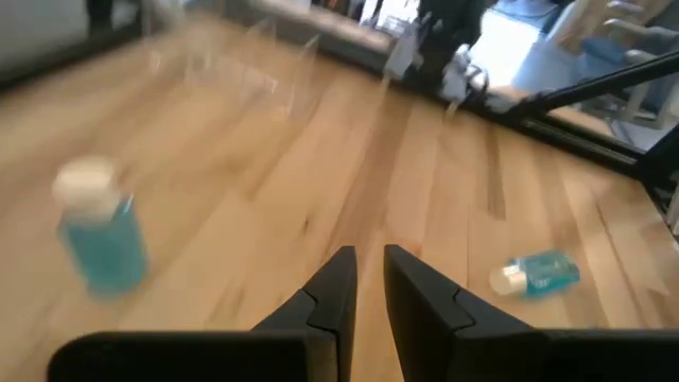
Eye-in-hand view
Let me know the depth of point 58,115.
30.9 cm.
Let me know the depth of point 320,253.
27.9 cm.
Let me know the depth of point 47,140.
28.6 cm.
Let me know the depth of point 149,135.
32.2 cm.
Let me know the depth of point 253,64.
45.8 cm.
